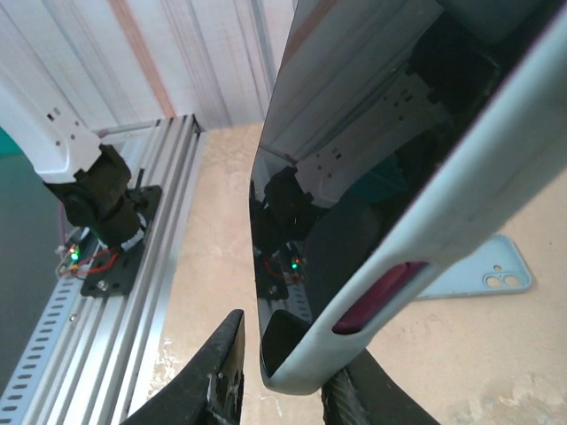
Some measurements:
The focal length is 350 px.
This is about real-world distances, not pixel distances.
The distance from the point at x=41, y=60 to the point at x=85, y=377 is 58.3 centimetres.
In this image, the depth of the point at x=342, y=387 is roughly 7.0 centimetres.
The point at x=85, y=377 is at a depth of 38.9 centimetres.
